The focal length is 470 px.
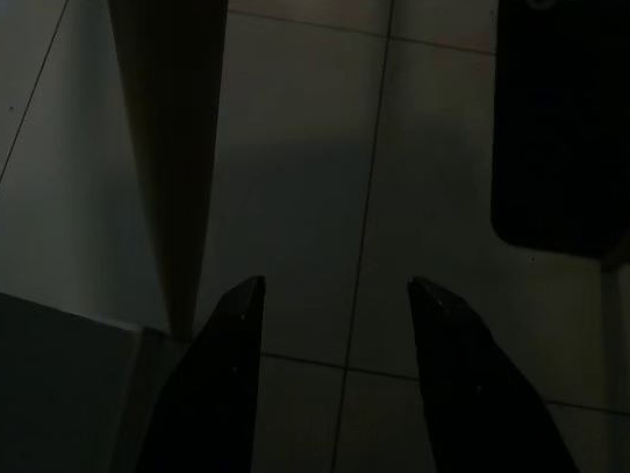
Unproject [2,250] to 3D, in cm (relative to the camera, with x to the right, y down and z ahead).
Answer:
(-48.3, 2.2, 71.1)

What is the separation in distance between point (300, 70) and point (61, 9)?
17.65 inches

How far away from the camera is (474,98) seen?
2.696ft

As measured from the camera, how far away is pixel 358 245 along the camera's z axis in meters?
0.734

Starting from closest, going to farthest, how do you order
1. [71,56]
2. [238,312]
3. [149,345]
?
[238,312] → [149,345] → [71,56]

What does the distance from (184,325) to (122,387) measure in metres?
0.101

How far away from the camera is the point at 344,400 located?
0.665 m

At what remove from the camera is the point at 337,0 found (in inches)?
33.82

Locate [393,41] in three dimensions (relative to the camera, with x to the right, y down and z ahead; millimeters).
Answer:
(142, -351, 843)

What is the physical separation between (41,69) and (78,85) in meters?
0.076

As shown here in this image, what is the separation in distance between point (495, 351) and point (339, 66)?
31.80 inches

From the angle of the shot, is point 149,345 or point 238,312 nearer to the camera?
point 238,312

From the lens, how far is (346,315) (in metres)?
0.699

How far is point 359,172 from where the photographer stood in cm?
77.3

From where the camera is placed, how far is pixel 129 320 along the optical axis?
682mm

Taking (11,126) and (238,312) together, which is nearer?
(238,312)

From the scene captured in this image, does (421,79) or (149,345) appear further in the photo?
(421,79)

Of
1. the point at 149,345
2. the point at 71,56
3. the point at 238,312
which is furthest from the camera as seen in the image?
the point at 71,56

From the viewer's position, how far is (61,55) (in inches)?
31.70

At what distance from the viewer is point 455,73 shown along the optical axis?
0.832 m

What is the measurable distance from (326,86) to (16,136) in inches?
20.79

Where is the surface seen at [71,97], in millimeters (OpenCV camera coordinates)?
(-414, -238, 787)

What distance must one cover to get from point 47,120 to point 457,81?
70.8cm
